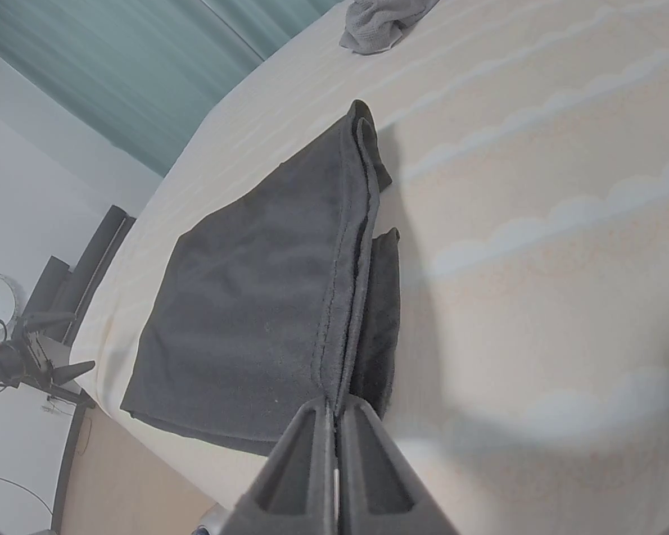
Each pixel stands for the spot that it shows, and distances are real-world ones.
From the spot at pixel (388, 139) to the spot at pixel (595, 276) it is 17 cm.
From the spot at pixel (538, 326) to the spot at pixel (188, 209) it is 55 cm.
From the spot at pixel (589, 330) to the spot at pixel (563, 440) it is 4 cm.
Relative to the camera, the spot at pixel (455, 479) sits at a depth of 9 cm.
